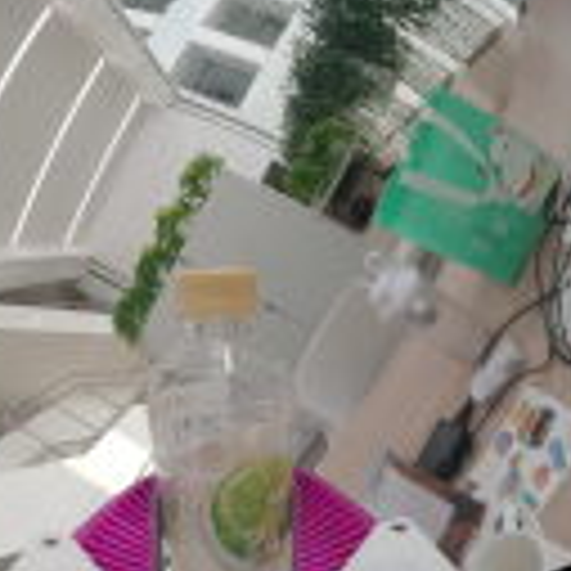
From the camera's viewpoint, the farther of point (164, 47) and point (312, 438) is point (164, 47).
Between point (442, 528) and point (415, 397), the more distant from the lens is point (415, 397).
The estimated depth of point (105, 209) from the camera is 7.9 m.
